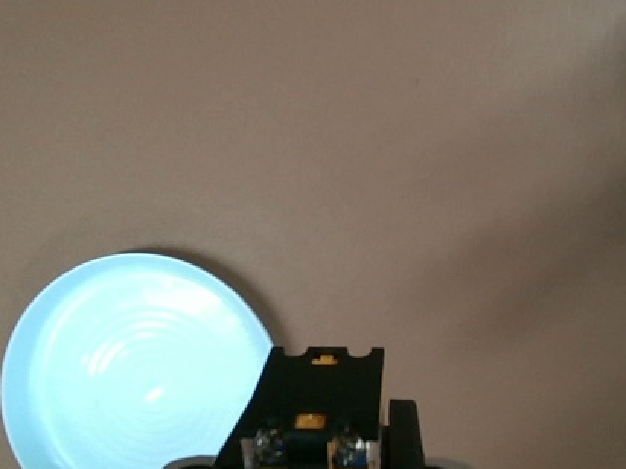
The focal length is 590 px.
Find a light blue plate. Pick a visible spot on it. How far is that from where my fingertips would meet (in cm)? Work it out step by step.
Where the fingertips would meet: pixel (328, 453), depth ≈ 16.4 cm
Light blue plate: pixel (136, 360), depth ≈ 38.2 cm
Ahead = object depth − fingertip depth = 38.2 − 16.4 = 21.8 cm
Right of the fingertips ≈ -13.9 cm
Down from the fingertips ≈ 2.2 cm
Straight-line distance = √(ahead² + right² + down²) = √(21.8² + (-13.9)² + 2.2²) = 25.9 cm
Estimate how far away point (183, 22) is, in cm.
37.6
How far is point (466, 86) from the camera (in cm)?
36.7
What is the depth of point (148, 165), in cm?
38.2
